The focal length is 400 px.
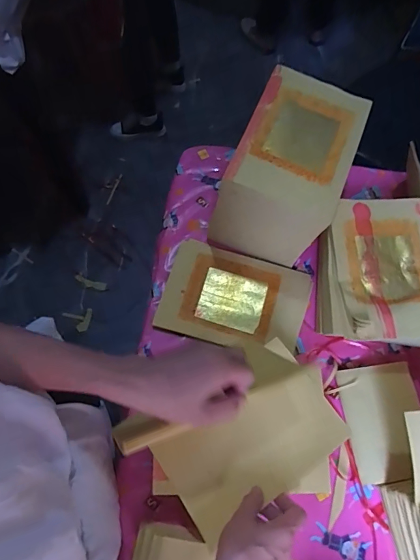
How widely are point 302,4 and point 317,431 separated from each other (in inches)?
71.12

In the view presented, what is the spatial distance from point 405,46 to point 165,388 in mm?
1382

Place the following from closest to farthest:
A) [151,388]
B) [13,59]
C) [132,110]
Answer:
[151,388]
[13,59]
[132,110]

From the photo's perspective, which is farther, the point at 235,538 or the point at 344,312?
the point at 344,312

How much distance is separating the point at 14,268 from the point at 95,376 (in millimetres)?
1298

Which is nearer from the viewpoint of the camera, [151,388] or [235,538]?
[151,388]

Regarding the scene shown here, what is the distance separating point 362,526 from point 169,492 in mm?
284

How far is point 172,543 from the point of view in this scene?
18.46 inches

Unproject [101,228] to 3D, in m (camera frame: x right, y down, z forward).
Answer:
(-0.421, -0.199, 1.536)

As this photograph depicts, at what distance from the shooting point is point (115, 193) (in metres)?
1.569

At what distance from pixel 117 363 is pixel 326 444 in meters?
0.307

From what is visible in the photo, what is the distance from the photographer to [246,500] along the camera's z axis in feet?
1.504

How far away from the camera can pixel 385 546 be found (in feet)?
1.808

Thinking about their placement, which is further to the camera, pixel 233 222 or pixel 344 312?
pixel 233 222

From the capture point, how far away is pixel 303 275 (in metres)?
0.678

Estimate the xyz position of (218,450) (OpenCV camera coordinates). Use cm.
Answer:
(1.1, 22.4, 52.3)

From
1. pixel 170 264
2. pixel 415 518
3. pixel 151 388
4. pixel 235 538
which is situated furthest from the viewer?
pixel 170 264

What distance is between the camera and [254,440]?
52.3 cm

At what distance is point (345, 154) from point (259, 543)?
49.6 centimetres

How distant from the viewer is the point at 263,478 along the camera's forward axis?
0.502 m

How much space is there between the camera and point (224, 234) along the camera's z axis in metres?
0.667

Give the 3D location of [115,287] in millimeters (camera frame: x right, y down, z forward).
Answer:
(-351, 28, 1465)

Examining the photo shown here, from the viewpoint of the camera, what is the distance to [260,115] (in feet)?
1.883
